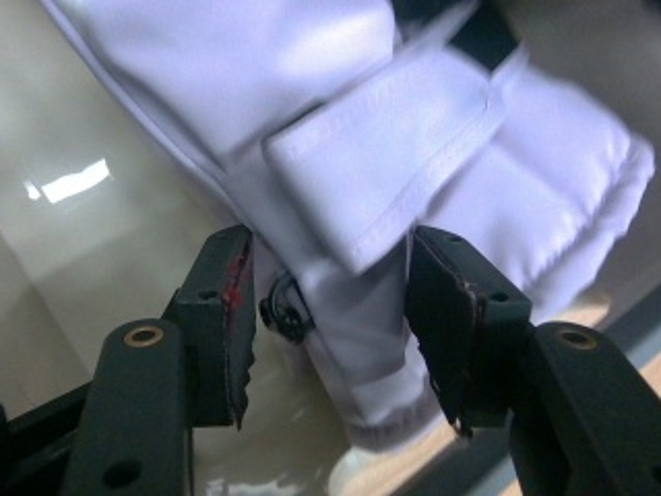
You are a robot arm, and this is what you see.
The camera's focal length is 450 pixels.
lens-to-cuff strap at x=391, y=176 distance (centimeters) = 9
the surface at x=424, y=350 range from camera (centimeters) = 9
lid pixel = not in this picture
